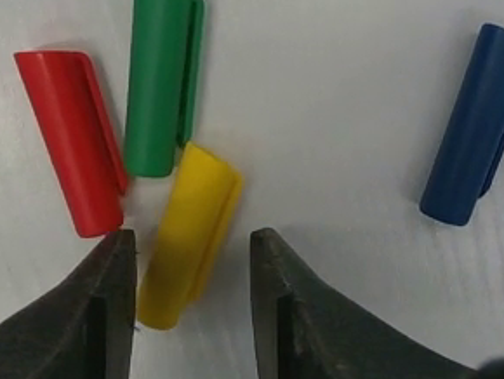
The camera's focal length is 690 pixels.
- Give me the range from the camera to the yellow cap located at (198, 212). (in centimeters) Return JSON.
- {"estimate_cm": 14.7}
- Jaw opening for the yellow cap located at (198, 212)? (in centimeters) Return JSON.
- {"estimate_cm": 1.4}
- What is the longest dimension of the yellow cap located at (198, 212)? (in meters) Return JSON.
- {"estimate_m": 0.041}
